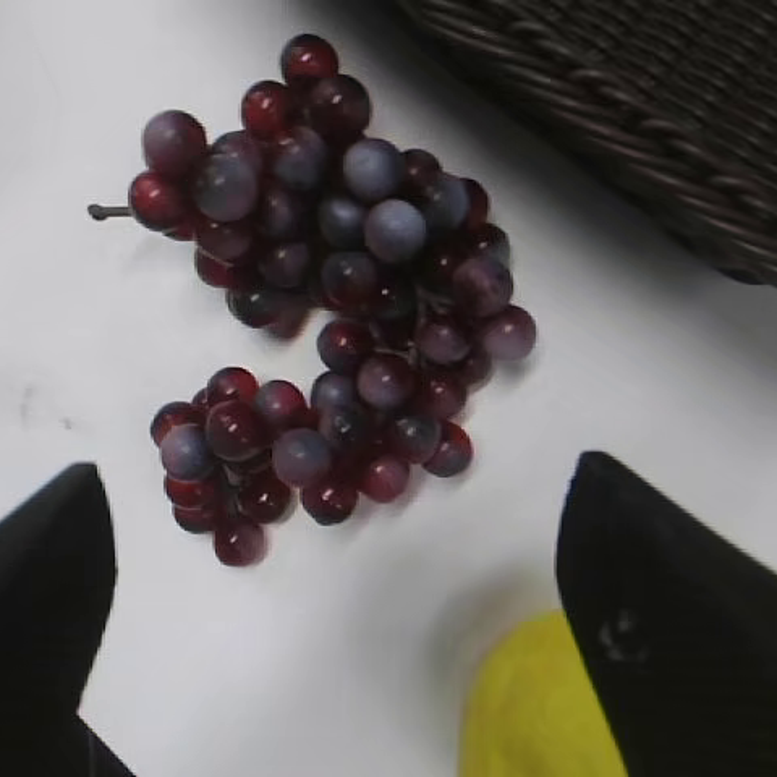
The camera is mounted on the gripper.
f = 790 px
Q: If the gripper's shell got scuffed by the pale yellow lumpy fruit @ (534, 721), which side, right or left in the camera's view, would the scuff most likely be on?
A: right
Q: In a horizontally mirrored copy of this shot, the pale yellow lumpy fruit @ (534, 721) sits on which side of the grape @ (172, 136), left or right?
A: left
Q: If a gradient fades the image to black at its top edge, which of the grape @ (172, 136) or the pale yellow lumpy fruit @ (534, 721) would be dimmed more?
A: the grape
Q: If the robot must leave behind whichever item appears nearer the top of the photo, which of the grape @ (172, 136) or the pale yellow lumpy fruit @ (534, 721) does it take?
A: the pale yellow lumpy fruit
